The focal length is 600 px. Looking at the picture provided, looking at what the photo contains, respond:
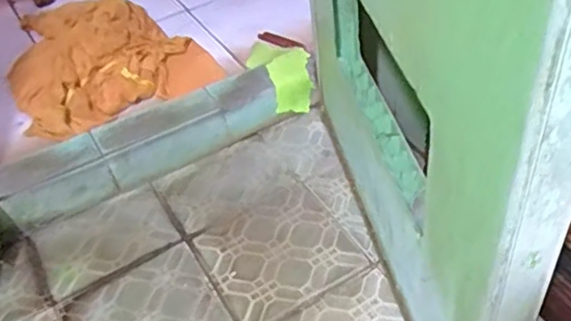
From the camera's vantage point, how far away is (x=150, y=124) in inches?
41.10

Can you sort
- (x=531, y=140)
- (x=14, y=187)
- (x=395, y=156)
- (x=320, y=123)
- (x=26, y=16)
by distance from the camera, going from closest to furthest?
(x=531, y=140), (x=395, y=156), (x=14, y=187), (x=320, y=123), (x=26, y=16)

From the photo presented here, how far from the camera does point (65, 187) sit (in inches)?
39.05

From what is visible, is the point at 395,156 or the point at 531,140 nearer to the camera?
the point at 531,140

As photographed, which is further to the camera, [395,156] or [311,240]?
[311,240]

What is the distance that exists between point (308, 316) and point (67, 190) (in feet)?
1.482

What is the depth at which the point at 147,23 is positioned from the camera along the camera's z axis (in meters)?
1.324

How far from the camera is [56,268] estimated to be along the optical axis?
3.060 feet

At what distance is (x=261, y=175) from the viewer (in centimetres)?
101.2

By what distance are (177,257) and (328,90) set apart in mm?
353

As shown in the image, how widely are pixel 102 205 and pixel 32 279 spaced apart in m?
0.158

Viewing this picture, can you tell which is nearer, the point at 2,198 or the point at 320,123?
the point at 2,198

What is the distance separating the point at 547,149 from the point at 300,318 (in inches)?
21.32

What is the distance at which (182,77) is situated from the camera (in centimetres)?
117.8

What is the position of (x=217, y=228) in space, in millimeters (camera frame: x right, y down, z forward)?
(-104, 107, 945)

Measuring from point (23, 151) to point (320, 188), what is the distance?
1.704 ft

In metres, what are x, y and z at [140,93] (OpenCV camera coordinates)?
(-0.262, -0.119, 1.141)

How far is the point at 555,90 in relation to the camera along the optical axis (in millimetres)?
295

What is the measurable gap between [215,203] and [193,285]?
0.159 metres

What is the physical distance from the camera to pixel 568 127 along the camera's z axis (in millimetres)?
314

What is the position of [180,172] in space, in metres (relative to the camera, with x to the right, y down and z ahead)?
(-0.176, 0.023, 1.042)

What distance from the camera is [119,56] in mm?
1214

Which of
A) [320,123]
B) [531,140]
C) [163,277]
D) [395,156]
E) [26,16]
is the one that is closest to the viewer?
[531,140]
